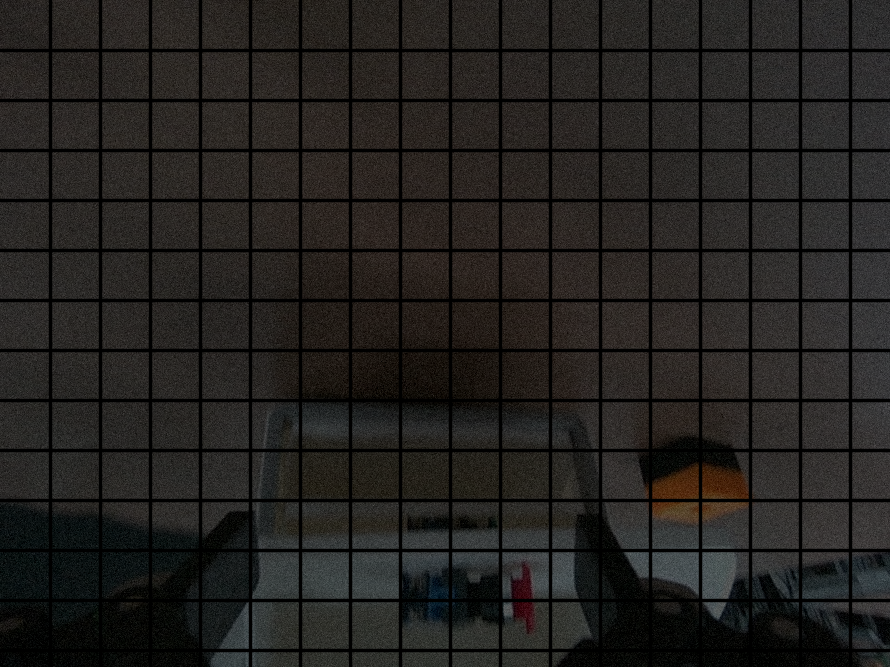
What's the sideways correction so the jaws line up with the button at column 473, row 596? 2.5 cm to the right.
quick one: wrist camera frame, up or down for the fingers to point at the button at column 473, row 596 Down.
